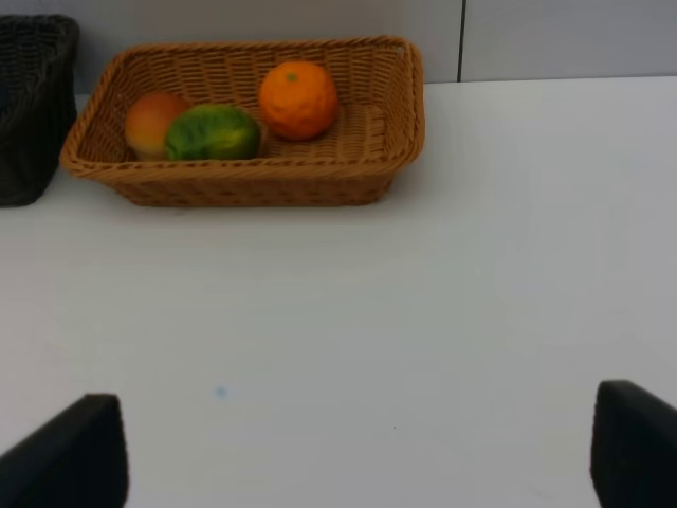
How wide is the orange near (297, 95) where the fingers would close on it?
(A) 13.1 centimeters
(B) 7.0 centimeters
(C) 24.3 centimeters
B
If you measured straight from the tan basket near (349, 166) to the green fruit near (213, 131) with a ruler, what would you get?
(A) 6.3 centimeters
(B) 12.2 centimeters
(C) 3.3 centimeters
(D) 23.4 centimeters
B
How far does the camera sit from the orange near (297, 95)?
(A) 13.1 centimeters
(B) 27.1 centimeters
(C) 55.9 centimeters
C
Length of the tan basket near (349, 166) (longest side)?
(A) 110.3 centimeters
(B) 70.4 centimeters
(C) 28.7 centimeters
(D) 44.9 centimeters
C
